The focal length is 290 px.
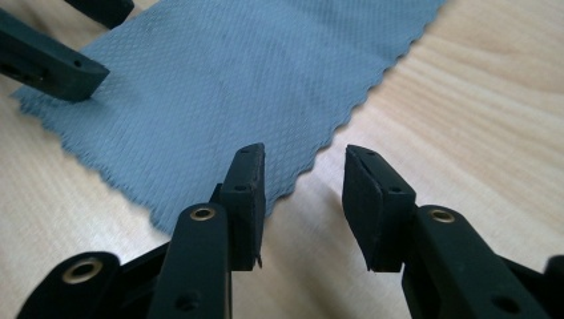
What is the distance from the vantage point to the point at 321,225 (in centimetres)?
11.0

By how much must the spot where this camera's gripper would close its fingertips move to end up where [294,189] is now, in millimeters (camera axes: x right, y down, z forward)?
(-4, 6, 5)

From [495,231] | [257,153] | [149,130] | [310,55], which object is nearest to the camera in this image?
[257,153]

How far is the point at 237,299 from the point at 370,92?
10.7cm

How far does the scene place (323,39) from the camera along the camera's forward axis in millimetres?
156

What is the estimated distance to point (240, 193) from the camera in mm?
68

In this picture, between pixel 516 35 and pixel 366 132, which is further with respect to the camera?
pixel 516 35

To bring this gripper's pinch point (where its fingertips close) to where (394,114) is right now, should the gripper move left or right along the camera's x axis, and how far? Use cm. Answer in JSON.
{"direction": "right", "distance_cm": 4.3}

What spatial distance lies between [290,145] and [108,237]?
0.080 metres

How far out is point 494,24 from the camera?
0.530 feet

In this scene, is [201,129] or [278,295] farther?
[201,129]

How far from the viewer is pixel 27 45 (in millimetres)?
102

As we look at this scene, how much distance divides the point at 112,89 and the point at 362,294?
0.468ft

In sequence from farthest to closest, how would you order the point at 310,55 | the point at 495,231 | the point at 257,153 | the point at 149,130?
the point at 310,55
the point at 149,130
the point at 495,231
the point at 257,153

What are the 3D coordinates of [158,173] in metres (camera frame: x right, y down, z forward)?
(-0.051, 0.006, 0.120)

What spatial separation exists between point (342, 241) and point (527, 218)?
73 mm

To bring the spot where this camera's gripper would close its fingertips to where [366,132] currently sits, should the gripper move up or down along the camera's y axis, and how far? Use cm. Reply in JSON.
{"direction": "up", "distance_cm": 1.9}

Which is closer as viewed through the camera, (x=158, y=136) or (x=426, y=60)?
(x=158, y=136)

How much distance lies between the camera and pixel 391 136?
0.421 feet

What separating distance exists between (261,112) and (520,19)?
159mm

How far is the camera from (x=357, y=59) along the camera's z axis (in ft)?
0.483

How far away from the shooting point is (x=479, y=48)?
0.153 m

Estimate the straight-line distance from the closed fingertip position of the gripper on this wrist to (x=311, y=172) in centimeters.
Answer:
0.9

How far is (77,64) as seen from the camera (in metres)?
0.115

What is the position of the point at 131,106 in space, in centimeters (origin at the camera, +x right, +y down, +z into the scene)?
(-7.1, -2.5, 13.5)

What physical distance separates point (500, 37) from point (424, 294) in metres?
0.161

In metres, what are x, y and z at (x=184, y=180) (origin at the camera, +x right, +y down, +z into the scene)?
(-0.040, 0.009, 0.118)
